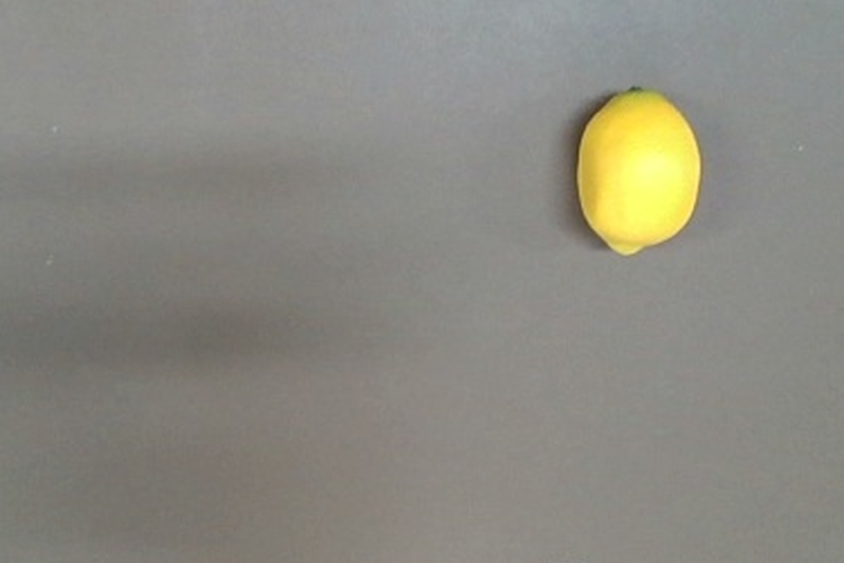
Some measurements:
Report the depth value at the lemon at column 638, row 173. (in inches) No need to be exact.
18 in
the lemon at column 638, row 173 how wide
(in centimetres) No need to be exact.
6 cm
